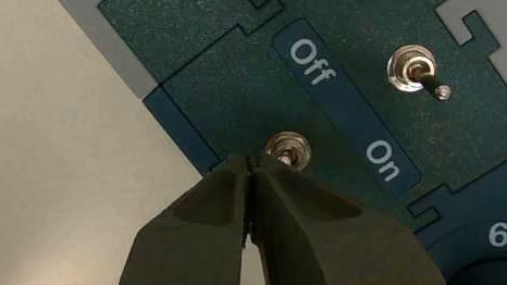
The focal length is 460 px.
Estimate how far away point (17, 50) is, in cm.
27.1
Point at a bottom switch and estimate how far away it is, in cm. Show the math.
Pixel: (288, 147)
Opposite edges: (269, 138), (310, 158)
Size in the image = √((310 - 269)² + (158 - 138)²) = 46 px
Real size ≈ 1.7 cm
Distance from the camera = focal length × real size / size in the image = 460 × 1.7 / 46 = 17.0 cm
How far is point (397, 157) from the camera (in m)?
0.17
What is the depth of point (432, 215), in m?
0.18
